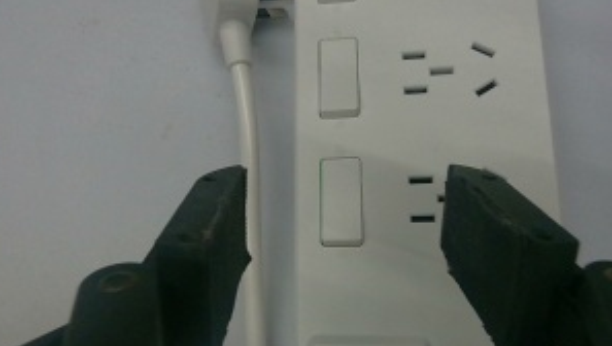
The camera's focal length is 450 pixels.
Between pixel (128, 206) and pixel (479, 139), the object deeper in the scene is pixel (128, 206).
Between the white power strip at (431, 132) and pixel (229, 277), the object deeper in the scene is the white power strip at (431, 132).
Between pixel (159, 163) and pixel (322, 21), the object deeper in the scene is pixel (159, 163).
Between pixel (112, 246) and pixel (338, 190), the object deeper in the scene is pixel (112, 246).
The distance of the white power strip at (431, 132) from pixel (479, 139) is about 0.6 inches.
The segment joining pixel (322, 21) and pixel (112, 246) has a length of 4.9 inches.
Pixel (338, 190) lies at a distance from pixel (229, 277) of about 2.9 inches.
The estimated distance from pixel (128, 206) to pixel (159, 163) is 0.9 inches.
